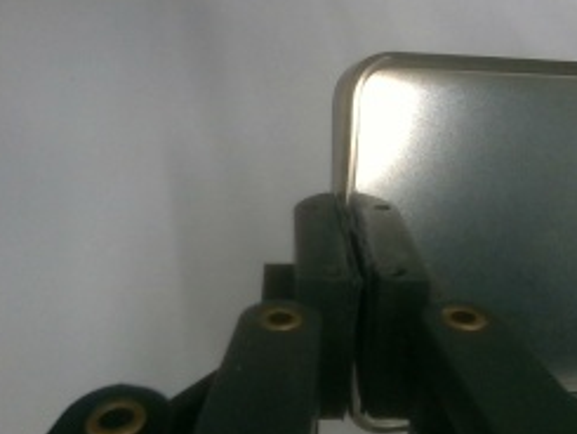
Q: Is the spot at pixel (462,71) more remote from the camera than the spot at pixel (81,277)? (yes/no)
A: no
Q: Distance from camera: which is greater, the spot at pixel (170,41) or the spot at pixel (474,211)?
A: spot at pixel (170,41)
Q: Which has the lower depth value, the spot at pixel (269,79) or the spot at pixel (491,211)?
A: spot at pixel (491,211)
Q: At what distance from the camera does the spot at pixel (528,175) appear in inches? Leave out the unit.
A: 4.9
